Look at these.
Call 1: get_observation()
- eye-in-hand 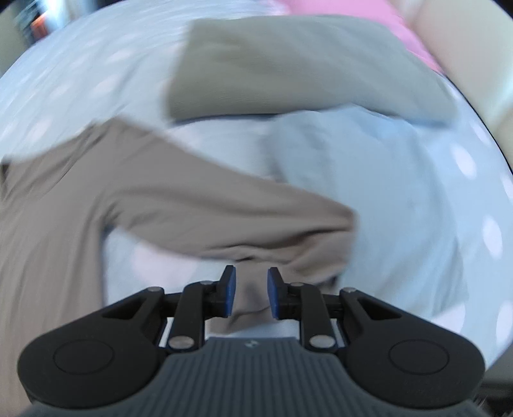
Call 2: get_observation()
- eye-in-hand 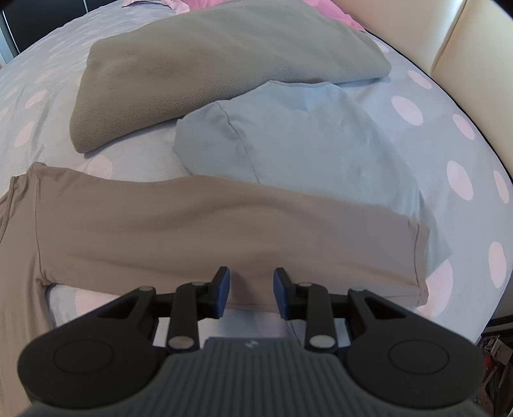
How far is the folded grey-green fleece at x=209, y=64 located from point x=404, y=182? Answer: 27.1 centimetres.
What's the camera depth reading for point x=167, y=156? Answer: 25.3 centimetres.
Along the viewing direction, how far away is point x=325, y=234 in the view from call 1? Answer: 21.9 centimetres.
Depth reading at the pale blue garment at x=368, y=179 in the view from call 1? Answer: 25.3 centimetres.
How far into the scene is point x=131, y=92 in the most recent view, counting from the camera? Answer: 23.9 centimetres.
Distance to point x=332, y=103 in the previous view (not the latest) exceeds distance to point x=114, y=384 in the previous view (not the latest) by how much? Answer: 25.5 centimetres.
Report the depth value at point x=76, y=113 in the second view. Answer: 22.6 centimetres.
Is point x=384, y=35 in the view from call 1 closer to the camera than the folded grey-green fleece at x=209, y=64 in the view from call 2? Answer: No.
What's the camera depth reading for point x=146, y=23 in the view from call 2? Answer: 46.6 centimetres.
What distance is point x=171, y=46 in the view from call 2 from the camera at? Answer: 25.6 centimetres.
